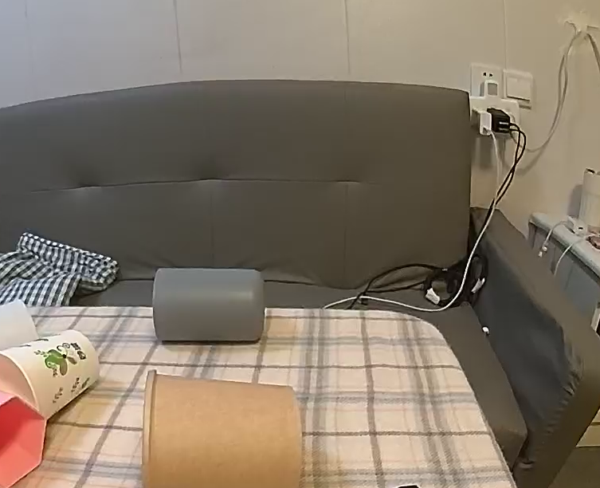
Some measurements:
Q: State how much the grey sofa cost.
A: Can't tell from the photo.
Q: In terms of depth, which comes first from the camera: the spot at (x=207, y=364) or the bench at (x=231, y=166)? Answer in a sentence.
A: That would be the spot at (x=207, y=364).
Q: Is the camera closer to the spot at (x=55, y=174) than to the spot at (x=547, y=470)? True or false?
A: false
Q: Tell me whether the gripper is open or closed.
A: I can't tell, because the gripper's fingers aren't clearly visible in the photo.
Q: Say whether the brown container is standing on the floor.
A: No, it isn't.
